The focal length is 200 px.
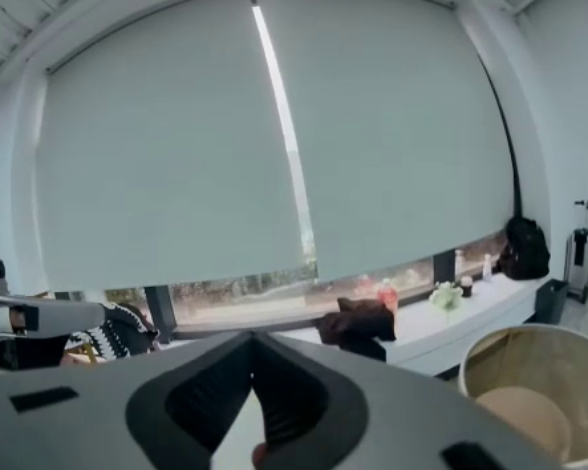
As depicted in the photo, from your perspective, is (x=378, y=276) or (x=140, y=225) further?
(x=378, y=276)

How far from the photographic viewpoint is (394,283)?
118.1cm

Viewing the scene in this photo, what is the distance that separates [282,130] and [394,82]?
2.365 ft

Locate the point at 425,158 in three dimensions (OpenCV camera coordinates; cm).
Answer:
(70.9, -39.7, 96.7)

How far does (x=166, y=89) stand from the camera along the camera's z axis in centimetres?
77.6

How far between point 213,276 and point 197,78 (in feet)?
3.343

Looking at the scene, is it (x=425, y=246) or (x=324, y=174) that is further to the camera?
(x=425, y=246)

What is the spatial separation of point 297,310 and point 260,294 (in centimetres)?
23.1

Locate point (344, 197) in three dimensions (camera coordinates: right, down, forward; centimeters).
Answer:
(22.8, -16.8, 89.7)

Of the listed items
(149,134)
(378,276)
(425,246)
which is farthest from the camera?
(378,276)

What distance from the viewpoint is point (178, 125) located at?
80.2 cm

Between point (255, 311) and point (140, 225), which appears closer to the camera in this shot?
point (140, 225)

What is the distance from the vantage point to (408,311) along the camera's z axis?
3.391 ft

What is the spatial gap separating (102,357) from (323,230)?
0.990 metres

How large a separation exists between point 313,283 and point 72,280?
58.86 inches

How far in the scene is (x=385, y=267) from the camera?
3.076ft

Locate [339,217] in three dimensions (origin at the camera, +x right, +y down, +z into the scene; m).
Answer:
(0.202, -0.079, 0.896)

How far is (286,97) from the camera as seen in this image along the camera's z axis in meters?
0.842

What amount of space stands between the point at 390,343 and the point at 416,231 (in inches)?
21.47

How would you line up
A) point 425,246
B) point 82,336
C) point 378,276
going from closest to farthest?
point 82,336, point 425,246, point 378,276

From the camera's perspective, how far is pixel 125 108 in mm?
750

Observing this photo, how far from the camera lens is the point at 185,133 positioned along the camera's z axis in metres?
0.809

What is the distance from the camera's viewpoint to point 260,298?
1.075 metres
